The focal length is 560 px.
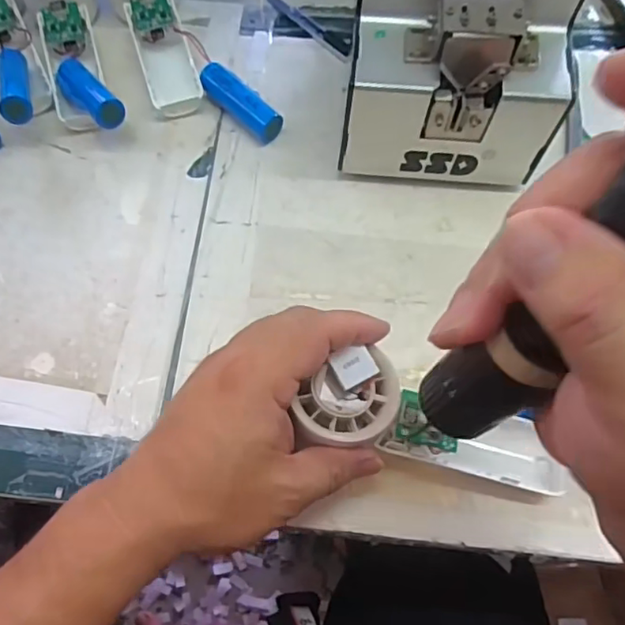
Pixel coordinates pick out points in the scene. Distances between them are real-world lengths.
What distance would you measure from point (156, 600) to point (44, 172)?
77.8 cm

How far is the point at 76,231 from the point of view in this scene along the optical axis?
382mm

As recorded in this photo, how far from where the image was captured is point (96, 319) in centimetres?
35.2

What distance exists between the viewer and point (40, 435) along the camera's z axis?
1.042ft

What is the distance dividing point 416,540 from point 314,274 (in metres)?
0.17

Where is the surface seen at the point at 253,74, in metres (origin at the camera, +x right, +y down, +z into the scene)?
(-0.048, -0.183, 0.452)

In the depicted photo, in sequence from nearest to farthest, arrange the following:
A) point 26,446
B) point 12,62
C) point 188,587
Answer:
1. point 26,446
2. point 12,62
3. point 188,587

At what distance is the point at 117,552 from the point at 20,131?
330 mm

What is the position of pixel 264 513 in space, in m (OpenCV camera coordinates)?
(-0.022, 0.091, 0.245)

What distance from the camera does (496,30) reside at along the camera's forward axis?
13.01 inches

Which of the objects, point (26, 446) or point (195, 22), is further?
point (195, 22)

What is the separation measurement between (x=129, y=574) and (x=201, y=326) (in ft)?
0.53

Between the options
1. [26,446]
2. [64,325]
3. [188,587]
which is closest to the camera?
[26,446]

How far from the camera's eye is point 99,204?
1.282ft

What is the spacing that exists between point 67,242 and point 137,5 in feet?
0.62

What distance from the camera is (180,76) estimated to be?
42.6cm

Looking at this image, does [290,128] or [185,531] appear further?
[290,128]

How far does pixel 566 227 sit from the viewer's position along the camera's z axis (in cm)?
14.8

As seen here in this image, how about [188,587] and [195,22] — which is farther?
[188,587]

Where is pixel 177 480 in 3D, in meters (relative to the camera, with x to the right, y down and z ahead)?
(-0.060, 0.074, 0.237)

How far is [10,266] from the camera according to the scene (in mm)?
367

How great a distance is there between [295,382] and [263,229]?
0.16 m

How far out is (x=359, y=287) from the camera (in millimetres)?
371
